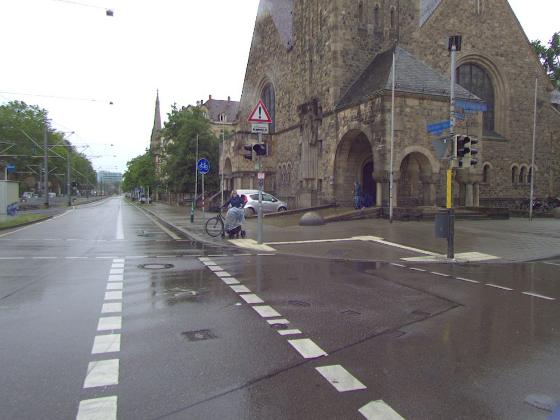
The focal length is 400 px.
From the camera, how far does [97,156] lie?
157 ft

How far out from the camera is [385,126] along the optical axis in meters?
21.8

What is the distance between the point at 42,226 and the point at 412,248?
15.5 m

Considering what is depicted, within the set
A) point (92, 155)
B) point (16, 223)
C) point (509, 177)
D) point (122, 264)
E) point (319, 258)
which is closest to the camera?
point (122, 264)

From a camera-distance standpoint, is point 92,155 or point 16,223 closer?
point 16,223

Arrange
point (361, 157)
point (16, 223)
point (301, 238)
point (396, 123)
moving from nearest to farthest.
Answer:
point (301, 238) < point (16, 223) < point (396, 123) < point (361, 157)

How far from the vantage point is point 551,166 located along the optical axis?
3698 cm

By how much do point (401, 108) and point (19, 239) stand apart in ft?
61.7

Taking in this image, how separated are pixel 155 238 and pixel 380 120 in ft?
45.9

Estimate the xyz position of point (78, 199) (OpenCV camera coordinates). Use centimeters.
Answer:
(-3010, -155, 5844)

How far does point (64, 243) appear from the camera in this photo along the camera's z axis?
38.1 feet

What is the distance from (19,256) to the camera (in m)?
8.87

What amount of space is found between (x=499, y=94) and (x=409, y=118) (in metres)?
18.0

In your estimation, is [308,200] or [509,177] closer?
[308,200]

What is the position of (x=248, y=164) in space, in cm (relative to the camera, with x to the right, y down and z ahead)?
(-282, -385, 3539)

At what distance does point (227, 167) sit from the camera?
39.9 metres

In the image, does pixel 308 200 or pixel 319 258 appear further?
pixel 308 200

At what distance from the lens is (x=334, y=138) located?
26.7 meters

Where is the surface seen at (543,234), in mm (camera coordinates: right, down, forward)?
(9754, 867, 15538)

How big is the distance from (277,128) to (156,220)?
15175 mm

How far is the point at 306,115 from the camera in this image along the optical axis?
97.0 ft

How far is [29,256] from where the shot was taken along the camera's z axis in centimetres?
901

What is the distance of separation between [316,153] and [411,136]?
8.17 metres
